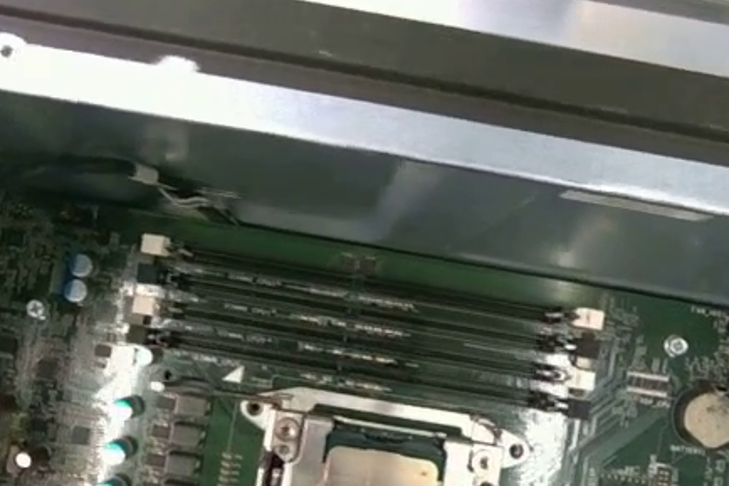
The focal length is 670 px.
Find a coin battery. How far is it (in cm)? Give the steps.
Pixel: (704, 416)
Opposite edges: (708, 387), (708, 448)
Size in pixels = 448 − 387 = 61 px
Real size ≈ 2.1 cm
Distance = focal length × real size ÷ size in pixels = 670 × 2.1 ÷ 61 = 23.1 cm
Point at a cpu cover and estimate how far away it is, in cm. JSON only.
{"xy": [286, 476], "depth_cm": 22.8}
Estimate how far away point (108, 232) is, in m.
0.237
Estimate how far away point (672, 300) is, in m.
0.239
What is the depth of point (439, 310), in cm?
23.7
